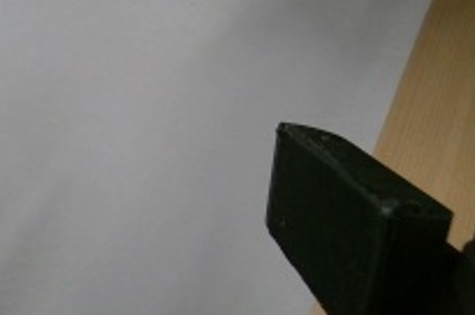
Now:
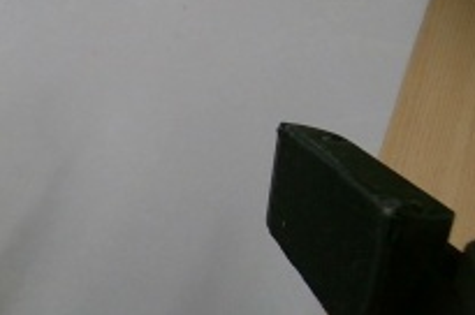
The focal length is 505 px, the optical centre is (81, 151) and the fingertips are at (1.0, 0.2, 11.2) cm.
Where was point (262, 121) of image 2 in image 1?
[262, 123]
